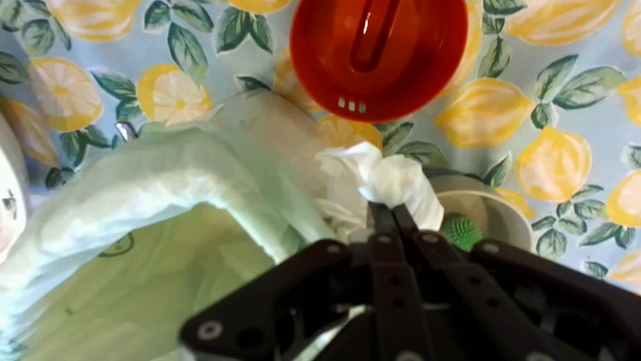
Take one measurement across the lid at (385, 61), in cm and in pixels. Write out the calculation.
Real span ≈ 12.6 cm
Edges: (291, 61), (459, 61)
Span in the image = 459 - 291 = 168 px
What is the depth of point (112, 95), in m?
0.370
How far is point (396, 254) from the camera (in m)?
0.116
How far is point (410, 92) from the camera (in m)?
0.297
